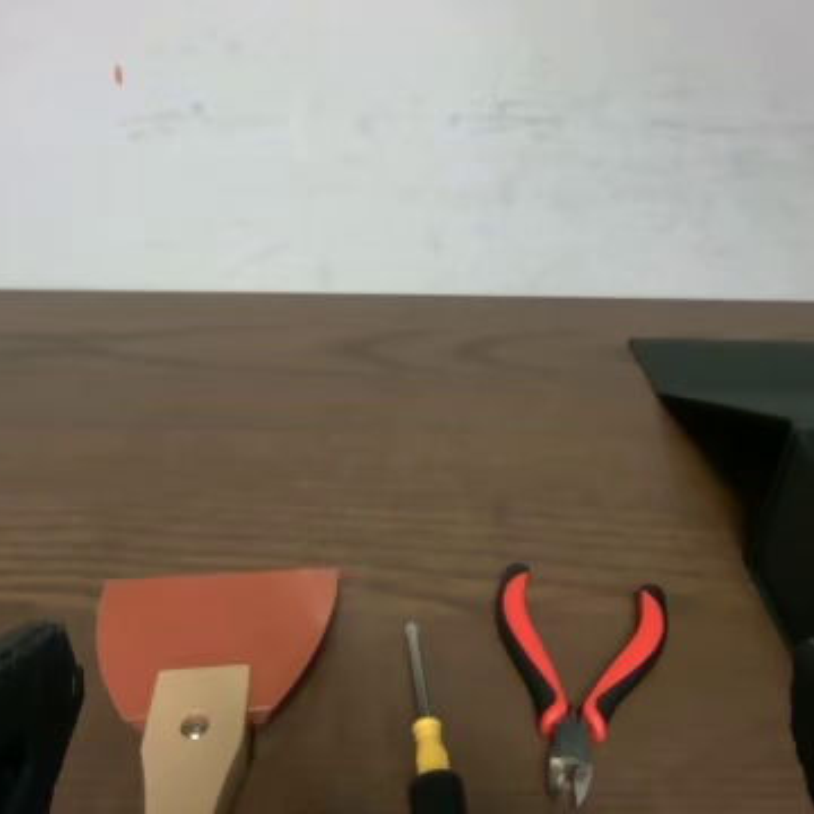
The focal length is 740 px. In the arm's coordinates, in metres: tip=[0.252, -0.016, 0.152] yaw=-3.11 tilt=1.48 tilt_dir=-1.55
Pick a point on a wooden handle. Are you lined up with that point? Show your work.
Wooden handle: pixel (195, 731)
Spot straight below the gripper: below the image
Error right in the image: about -0.081 m
Error up in the image: about 0.098 m
Image right, in the arm's axes = (cos(yaw), sin(yaw)) = (cos(-3.11), sin(-3.11)) = (-1.000, -0.032)
Image up, in the arm's axes = (-sin(yaw), cos(yaw)) = (0.032, -1.000)
Move = error right * image right + error up * image up = -0.081 * (-1.000, -0.032) + 0.098 * (0.032, -1.000) = (0.084, -0.095) m
New position = tip + move = (0.252, -0.016) + (0.084, -0.095) = (0.336, -0.111) m
Length of the move = sqrt(0.084^2 + (-0.095)^2) = 0.127 m
Lined up (within 0.02 m)? 0.127 >= 0.02, so no
